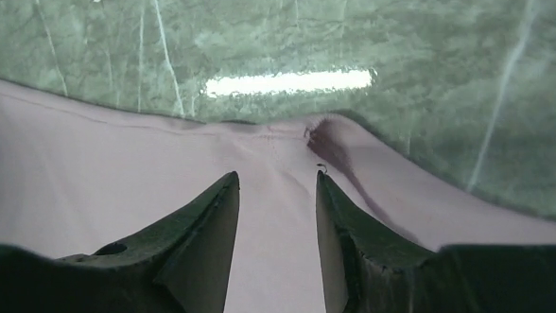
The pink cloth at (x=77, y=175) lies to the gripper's left.
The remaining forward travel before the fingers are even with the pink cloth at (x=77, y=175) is 0.070 meters.
